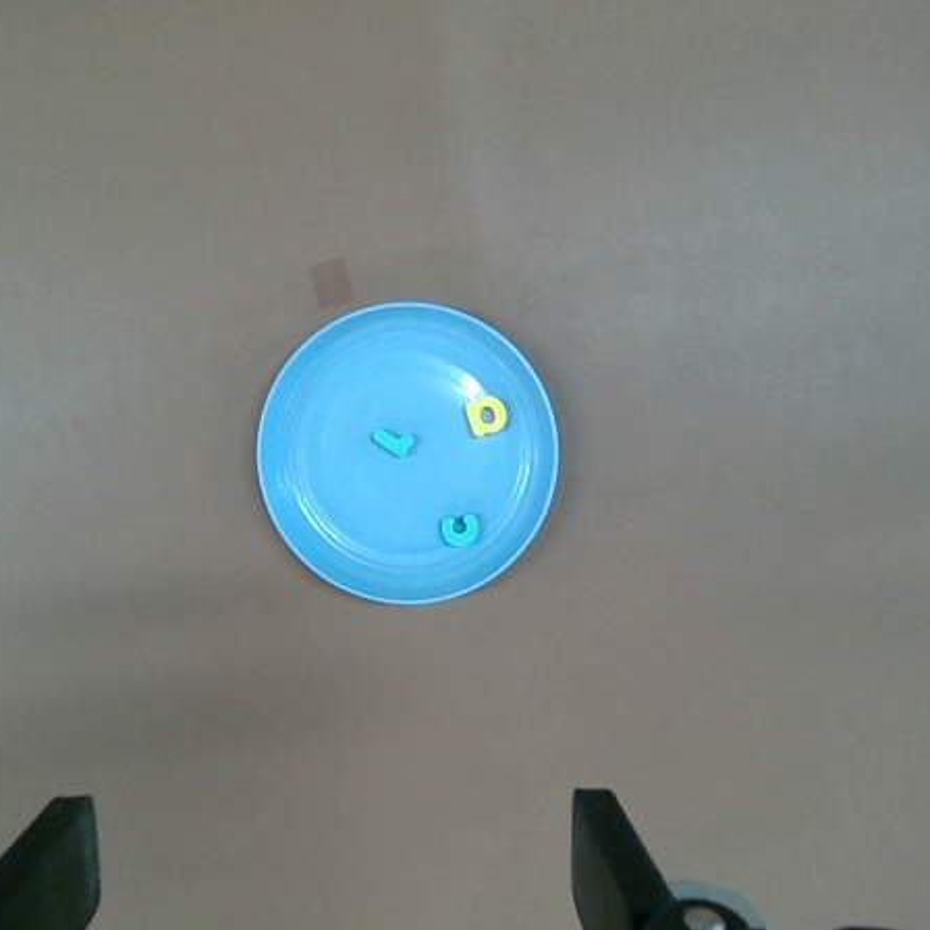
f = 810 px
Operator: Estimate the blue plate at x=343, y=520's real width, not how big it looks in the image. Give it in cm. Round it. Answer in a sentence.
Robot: The blue plate at x=343, y=520 has a width of 20 centimeters.
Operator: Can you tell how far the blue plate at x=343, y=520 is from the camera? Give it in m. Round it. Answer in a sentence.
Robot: In this image, the depth of the blue plate at x=343, y=520 is roughly 0.55 meters.
